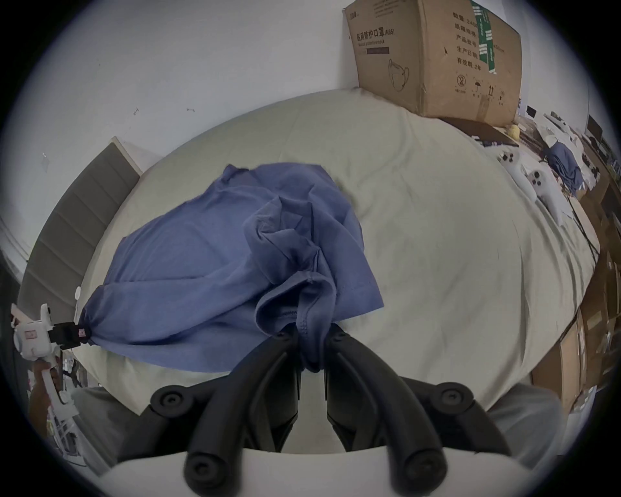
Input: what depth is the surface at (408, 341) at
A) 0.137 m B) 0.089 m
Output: A) 0.137 m
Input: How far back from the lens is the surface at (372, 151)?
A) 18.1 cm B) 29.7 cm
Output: B) 29.7 cm
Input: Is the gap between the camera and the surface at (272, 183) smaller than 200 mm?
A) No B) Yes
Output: A) No
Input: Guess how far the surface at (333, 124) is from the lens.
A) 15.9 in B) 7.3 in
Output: A) 15.9 in
